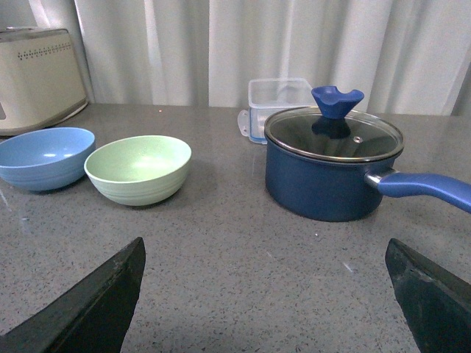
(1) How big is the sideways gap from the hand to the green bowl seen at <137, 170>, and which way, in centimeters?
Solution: 15.6 centimeters to the left
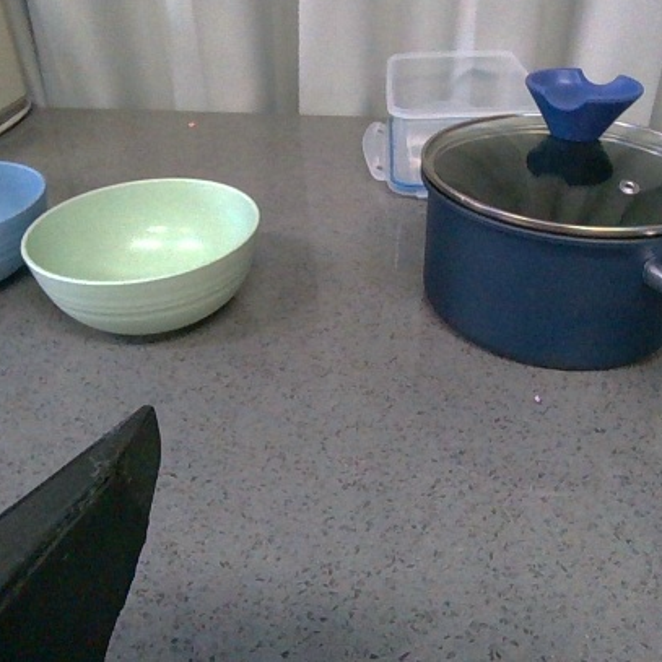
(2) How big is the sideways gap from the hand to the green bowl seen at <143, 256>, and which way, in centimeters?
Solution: 15.6 centimeters to the left
